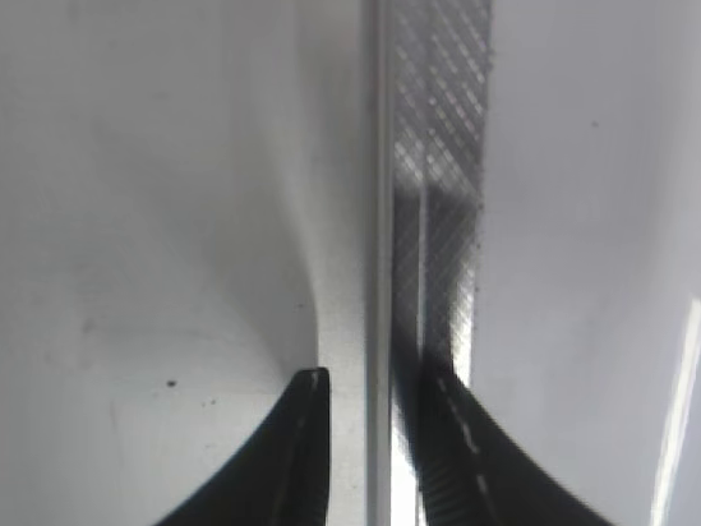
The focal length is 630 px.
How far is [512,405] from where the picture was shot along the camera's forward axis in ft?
0.412

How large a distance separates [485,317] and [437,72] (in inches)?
1.79

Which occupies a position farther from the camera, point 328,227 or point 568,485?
point 568,485

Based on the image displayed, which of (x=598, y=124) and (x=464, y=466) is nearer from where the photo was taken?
(x=464, y=466)

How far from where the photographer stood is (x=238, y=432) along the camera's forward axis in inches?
4.93

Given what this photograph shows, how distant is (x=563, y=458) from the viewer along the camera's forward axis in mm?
132

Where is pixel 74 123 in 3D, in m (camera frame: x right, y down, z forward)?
(-0.043, -0.022, 0.099)

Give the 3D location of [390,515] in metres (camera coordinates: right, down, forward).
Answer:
(0.008, 0.052, 0.131)

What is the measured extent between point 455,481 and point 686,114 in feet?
0.241

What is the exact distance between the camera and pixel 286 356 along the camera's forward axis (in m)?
0.119

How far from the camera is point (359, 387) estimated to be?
0.122 metres

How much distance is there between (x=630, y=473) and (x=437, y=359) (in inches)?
2.15

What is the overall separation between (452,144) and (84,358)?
76 millimetres

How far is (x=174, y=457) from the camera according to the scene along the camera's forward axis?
0.128m

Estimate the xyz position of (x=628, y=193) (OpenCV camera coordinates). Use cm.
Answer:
(4.9, -1.2, 11.2)

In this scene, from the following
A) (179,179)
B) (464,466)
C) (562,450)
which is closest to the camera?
(464,466)

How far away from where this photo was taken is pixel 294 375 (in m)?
0.120

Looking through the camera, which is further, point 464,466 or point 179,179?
point 179,179

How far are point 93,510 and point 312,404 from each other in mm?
60

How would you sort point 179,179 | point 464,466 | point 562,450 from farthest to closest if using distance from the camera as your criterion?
point 562,450
point 179,179
point 464,466

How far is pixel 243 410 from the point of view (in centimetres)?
12.6

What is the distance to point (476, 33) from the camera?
98 mm

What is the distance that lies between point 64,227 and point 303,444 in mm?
55
